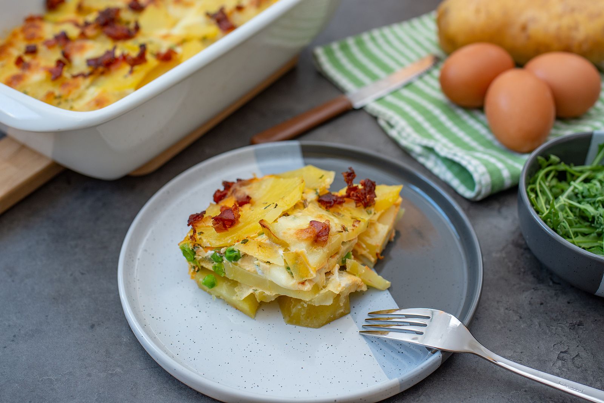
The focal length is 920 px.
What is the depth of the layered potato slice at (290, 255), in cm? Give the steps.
Edge pixels: (179, 244), (386, 244)
Actual span ≈ 11.9 cm
Apparent span = 386 − 179 = 207 px
Distance from the camera = focal length × actual span ÷ apparent span = 920 × 11.9 ÷ 207 = 52.9 cm
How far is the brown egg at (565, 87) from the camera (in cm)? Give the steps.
Edge pixels: (544, 53), (585, 112)
Actual span ≈ 5.0 cm
Apparent span = √((585 − 544)² + (112 − 53)²) = 72 px
Distance from the camera = focal length × actual span ÷ apparent span = 920 × 5.0 ÷ 72 = 63.9 cm
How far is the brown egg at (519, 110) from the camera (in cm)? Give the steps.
Edge pixels: (519, 68), (519, 152)
Actual span ≈ 5.6 cm
Apparent span = 152 − 68 = 84 px
Distance from the camera = focal length × actual span ÷ apparent span = 920 × 5.6 ÷ 84 = 61.3 cm
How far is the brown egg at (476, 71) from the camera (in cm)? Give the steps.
Edge pixels: (496, 45), (451, 101)
Actual span ≈ 5.1 cm
Apparent span = √((496 − 451)² + (101 − 45)²) = 72 px
Distance from the camera = focal length × actual span ÷ apparent span = 920 × 5.1 ÷ 72 = 65.2 cm
